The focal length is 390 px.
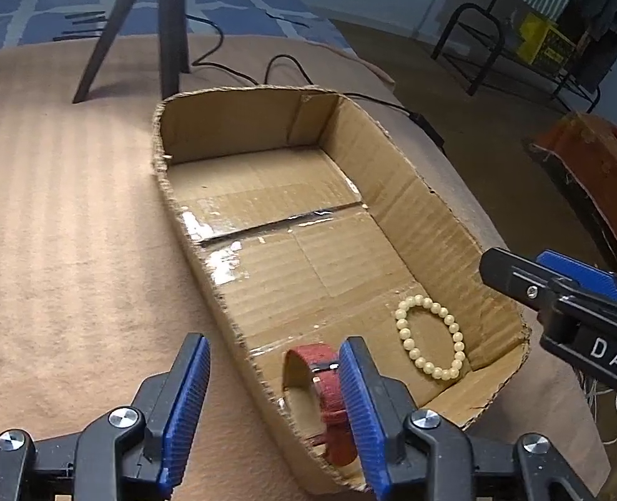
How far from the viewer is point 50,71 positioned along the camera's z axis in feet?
1.019

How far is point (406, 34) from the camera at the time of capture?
1.811 metres

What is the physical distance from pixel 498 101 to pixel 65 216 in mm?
1992

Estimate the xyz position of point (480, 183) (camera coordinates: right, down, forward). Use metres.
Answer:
(0.543, -0.208, 1.109)

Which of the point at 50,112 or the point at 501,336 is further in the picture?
the point at 50,112

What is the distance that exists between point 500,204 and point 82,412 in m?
1.182

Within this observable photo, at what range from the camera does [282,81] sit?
0.417 metres

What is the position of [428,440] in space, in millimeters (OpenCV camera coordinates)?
(26, 41, 73)

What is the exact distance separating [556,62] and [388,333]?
88.86 inches

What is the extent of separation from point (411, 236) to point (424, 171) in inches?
5.57

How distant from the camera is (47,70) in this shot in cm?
31.0

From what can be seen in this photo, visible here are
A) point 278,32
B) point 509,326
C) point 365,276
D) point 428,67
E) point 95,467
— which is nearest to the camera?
point 95,467

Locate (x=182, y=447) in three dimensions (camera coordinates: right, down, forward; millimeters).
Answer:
(-28, 46, 77)

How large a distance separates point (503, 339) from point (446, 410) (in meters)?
0.071

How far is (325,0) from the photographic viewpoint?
1.524m

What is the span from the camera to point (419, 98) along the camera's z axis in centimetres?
133.1

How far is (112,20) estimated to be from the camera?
10.01 inches

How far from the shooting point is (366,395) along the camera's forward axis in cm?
9.0

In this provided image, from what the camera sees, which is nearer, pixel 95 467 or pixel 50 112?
pixel 95 467

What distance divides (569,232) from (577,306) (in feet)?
4.551

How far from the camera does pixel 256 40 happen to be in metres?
0.471

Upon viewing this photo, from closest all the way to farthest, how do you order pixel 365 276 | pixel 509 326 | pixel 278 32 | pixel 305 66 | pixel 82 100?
pixel 509 326 < pixel 365 276 < pixel 82 100 < pixel 305 66 < pixel 278 32

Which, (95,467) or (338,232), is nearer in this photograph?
(95,467)
